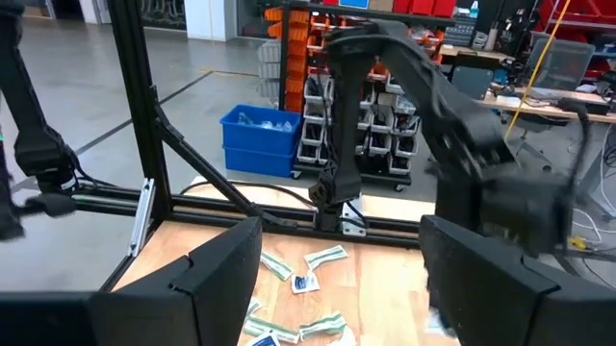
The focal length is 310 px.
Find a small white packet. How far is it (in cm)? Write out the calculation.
Pixel: (304, 284)
Edges: (290, 284), (317, 279)
Apparent span = √((317 - 290)² + (284 - 279)²) = 27 px
True span ≈ 5.0 cm
Depth = focal length × true span / apparent span = 310 × 5.0 / 27 = 57.4 cm
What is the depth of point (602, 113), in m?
2.10
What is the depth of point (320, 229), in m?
0.68
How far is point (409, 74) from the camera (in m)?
0.39
